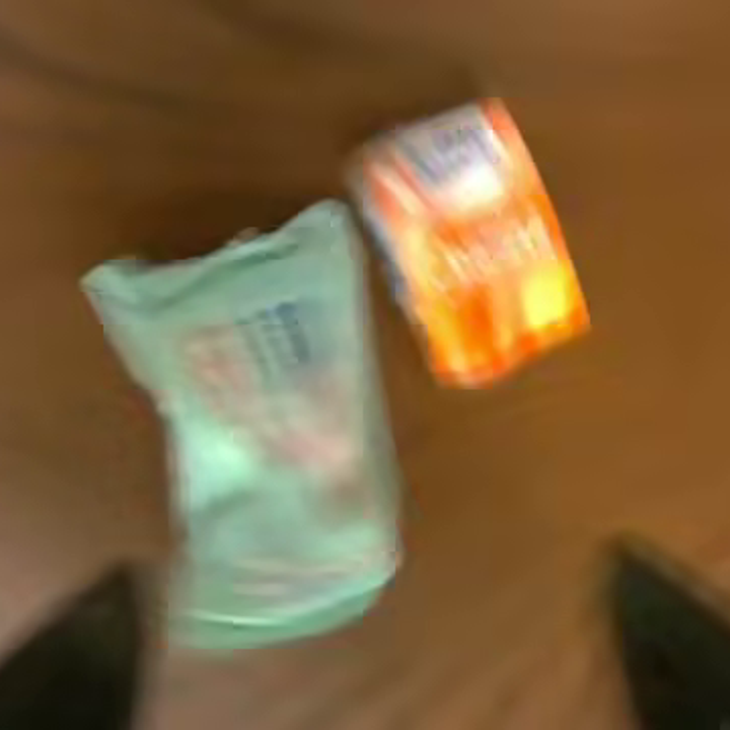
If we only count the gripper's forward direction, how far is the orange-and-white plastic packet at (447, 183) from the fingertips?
In the gripper's forward direction, the gap from the tips to the orange-and-white plastic packet measures 0.131 m.
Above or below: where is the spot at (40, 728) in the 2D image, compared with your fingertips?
The spot at (40, 728) appears below the fingertips in the 2D image.
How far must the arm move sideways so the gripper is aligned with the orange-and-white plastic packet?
The side-to-side move that centers the gripper on the orange-and-white plastic packet is 0.026 m right.
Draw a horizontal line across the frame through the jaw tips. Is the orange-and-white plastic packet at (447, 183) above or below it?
The orange-and-white plastic packet at (447, 183) appears above the jaw tips in the frame.
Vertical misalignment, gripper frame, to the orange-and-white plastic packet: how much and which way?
In the gripper's frame, the orange-and-white plastic packet sits relative to its pointing line, up or down, at 0.038 m up.
